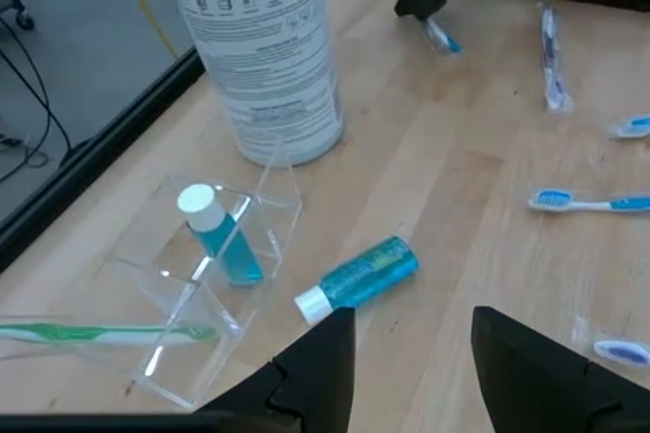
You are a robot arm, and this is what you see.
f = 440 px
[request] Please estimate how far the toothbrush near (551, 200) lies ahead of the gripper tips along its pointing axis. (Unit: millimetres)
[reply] 244 millimetres.
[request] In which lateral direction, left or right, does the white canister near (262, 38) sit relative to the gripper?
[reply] Left.
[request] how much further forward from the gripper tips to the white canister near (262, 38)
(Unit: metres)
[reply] 0.227 metres.
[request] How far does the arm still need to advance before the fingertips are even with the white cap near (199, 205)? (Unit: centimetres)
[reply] 14.8 centimetres.
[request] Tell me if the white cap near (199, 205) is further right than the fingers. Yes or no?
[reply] No.
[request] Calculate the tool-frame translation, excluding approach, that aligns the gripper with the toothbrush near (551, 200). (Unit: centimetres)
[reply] Right 13.3 centimetres / down 2.9 centimetres.
